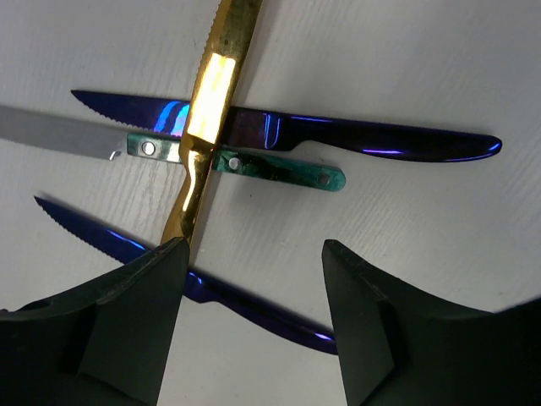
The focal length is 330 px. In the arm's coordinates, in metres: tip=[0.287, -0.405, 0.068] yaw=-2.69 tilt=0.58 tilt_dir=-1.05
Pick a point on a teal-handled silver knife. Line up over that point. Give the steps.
Teal-handled silver knife: at (279, 169)
Spot straight below the gripper: (260, 219)
Offset right in the picture ≈ 0.010 m
Offset up in the picture ≈ 0.030 m
Picture right, in the arm's axes = (cos(yaw), sin(yaw)) = (cos(-2.69), sin(-2.69)) = (-0.900, -0.436)
Picture up, in the arm's axes = (-sin(yaw), cos(yaw)) = (0.436, -0.900)
Move = offset right × picture right + offset up × picture up = 0.010 × (-0.900, -0.436) + 0.030 × (0.436, -0.900) = (0.004, -0.031) m
New position = tip + move = (0.287, -0.405) + (0.004, -0.031) = (0.291, -0.436) m
Length of the move = √(0.004² + (-0.031)²) = 0.031 m
Already lined up (within 0.02 m)? 0.031 ≥ 0.02, so no
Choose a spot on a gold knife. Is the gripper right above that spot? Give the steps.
Gold knife: at (211, 110)
Spot straight below the gripper: (260, 219)
Offset right in the picture ≈ -0.023 m
Offset up in the picture ≈ 0.059 m
Picture right, in the arm's axes = (cos(yaw), sin(yaw)) = (cos(-2.69), sin(-2.69)) = (-0.900, -0.436)
Picture up, in the arm's axes = (-sin(yaw), cos(yaw)) = (0.436, -0.900)
Move = offset right × picture right + offset up × picture up = -0.023 × (-0.900, -0.436) + 0.059 × (0.436, -0.900) = (0.046, -0.043) m
New position = tip + move = (0.287, -0.405) + (0.046, -0.043) = (0.333, -0.448) m
Length of the move = √(0.046² + (-0.043)²) = 0.063 m
Lined up (within 0.02 m)? 0.063 ≥ 0.02, so no
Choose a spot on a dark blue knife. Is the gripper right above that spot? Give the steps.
Dark blue knife: at (355, 139)
Spot straight below the gripper: (260, 219)
Offset right in the picture ≈ 0.047 m
Offset up in the picture ≈ 0.045 m
Picture right, in the arm's axes = (cos(yaw), sin(yaw)) = (cos(-2.69), sin(-2.69)) = (-0.900, -0.436)
Picture up, in the arm's axes = (-sin(yaw), cos(yaw)) = (0.436, -0.900)
Move = offset right × picture right + offset up × picture up = 0.047 × (-0.900, -0.436) + 0.045 × (0.436, -0.900) = (-0.023, -0.061) m
New position = tip + move = (0.287, -0.405) + (-0.023, -0.061) = (0.264, -0.466) m
Length of the move = √((-0.023)² + (-0.061)²) = 0.065 m
Lined up (within 0.02 m)? 0.065 ≥ 0.02, so no
